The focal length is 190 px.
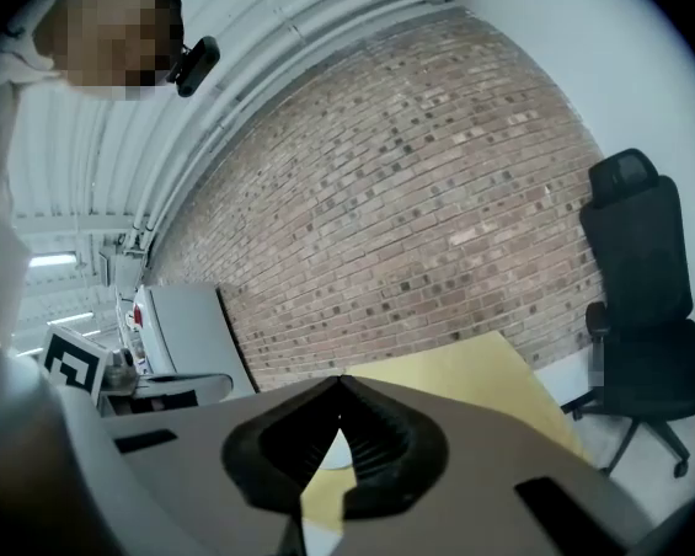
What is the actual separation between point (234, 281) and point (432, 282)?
4.398ft

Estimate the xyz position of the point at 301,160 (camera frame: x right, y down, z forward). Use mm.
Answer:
(-262, -693, 971)

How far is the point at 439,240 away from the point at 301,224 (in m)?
0.72

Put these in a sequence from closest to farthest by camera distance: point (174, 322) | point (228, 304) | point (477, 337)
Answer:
point (477, 337)
point (174, 322)
point (228, 304)

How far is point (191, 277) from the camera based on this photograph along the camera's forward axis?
1567mm

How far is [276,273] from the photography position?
1118mm

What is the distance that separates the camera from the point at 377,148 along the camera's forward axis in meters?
0.81

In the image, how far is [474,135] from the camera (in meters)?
0.64

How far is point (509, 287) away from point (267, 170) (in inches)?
59.09

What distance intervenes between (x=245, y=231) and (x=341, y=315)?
0.89 m

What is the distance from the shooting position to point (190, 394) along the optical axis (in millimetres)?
129

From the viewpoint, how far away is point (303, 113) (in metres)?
0.93

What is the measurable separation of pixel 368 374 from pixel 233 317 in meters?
1.22

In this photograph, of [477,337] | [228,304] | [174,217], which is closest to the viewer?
[477,337]

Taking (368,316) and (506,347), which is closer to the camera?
(506,347)

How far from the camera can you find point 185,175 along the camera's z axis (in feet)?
4.01

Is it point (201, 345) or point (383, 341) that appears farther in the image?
point (201, 345)

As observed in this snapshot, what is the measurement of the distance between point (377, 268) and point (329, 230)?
32.2cm

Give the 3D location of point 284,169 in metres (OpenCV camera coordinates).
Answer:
(-0.382, -0.676, 1.019)

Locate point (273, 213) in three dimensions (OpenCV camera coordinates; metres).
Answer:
(-0.459, -0.407, 1.078)

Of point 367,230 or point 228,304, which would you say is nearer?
point 367,230

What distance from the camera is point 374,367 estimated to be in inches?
27.67

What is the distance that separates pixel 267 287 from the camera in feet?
3.80
